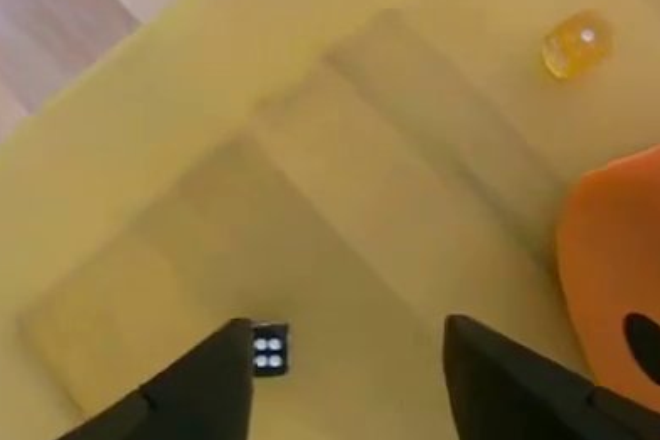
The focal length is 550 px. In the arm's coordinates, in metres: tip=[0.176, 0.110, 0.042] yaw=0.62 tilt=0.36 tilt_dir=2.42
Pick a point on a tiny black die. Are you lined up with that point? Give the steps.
Tiny black die: at (270, 354)
Going straight down, the gripper lands at: (361, 314)
Error right in the image ≈ -0.026 m
Error up in the image ≈ -0.010 m
Image right, in the arm's axes = (cos(yaw), sin(yaw)) = (cos(0.62), sin(0.62)) = (0.814, 0.581)
Image up, in the arm's axes = (-sin(yaw), cos(yaw)) = (-0.581, 0.814)
Move = error right × image right + error up × image up = -0.026 × (0.814, 0.581) + (-0.010) × (-0.581, 0.814) = (-0.015, -0.023) m
Goal = tip + move = (0.176, 0.110) + (-0.015, -0.023) = (0.161, 0.087) m
Distance to move = √((-0.015)² + (-0.023)²) = 0.027 m
Lined up (within 0.02 m)? 0.027 ≥ 0.02, so no
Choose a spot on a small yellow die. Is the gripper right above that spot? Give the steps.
Small yellow die: at (574, 44)
Going straight down, the gripper lands at: (361, 314)
Error right in the image ≈ 0.062 m
Error up in the image ≈ 0.078 m
Image right, in the arm's axes = (cos(yaw), sin(yaw)) = (cos(0.62), sin(0.62)) = (0.814, 0.581)
Image up, in the arm's axes = (-sin(yaw), cos(yaw)) = (-0.581, 0.814)
Move = error right × image right + error up × image up = 0.062 × (0.814, 0.581) + 0.078 × (-0.581, 0.814) = (0.005, 0.100) m
Goal = tip + move = (0.176, 0.110) + (0.005, 0.100) = (0.181, 0.210) m
Distance to move = √(0.005² + 0.100²) = 0.100 m
Lined up (within 0.02 m)? 0.100 ≥ 0.02, so no
